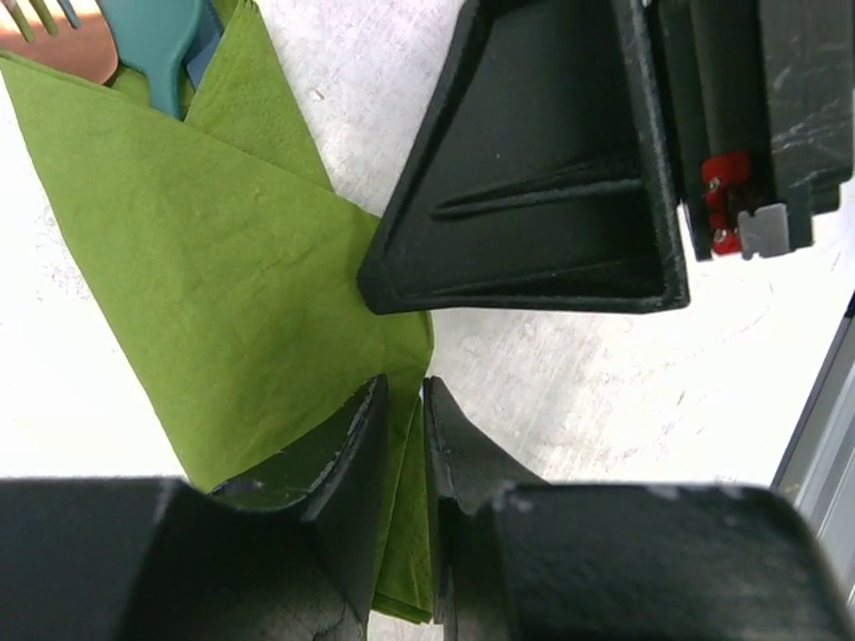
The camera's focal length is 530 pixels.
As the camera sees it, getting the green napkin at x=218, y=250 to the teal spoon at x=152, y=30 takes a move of 0.022 metres left, 0.061 metres up and 0.009 metres forward.
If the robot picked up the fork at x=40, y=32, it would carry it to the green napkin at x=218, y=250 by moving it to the right in the frame.
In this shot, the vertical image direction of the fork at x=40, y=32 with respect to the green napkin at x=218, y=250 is up.
